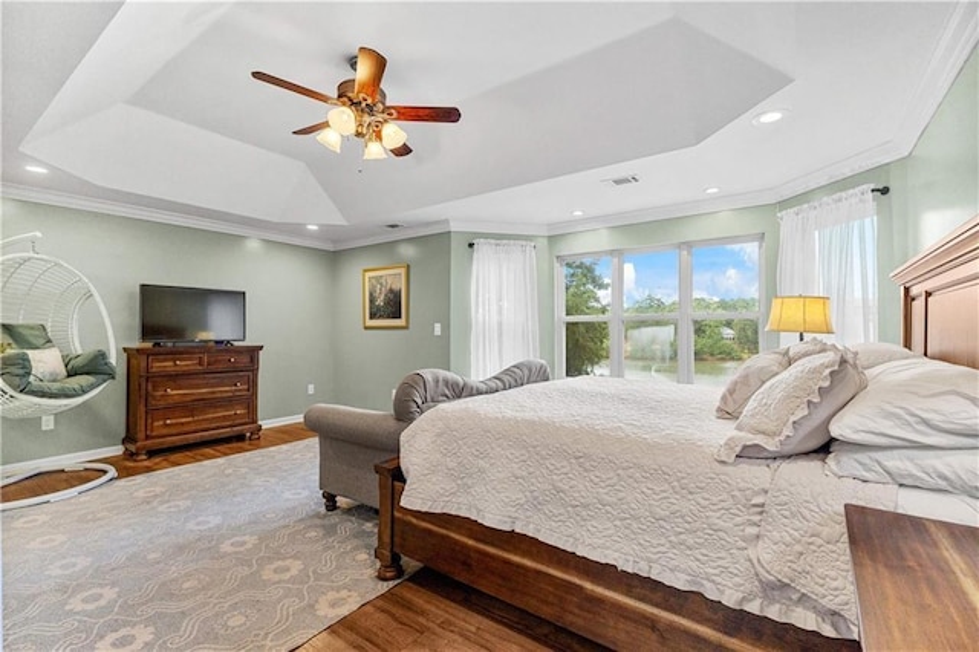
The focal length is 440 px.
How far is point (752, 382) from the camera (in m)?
1.872
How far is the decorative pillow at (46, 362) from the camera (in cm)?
341.2
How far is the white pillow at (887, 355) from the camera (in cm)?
187.9
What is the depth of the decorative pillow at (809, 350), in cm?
190.8
